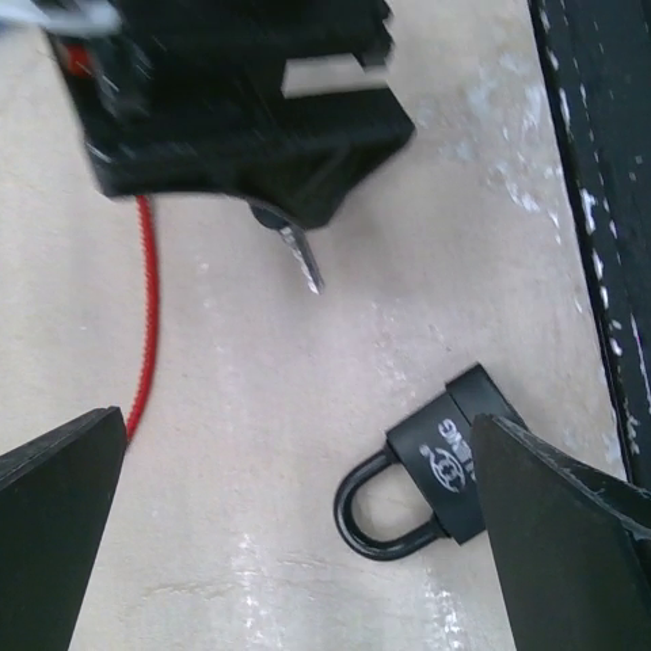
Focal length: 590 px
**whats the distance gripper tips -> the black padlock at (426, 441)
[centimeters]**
Around 9 centimeters, I'd say.

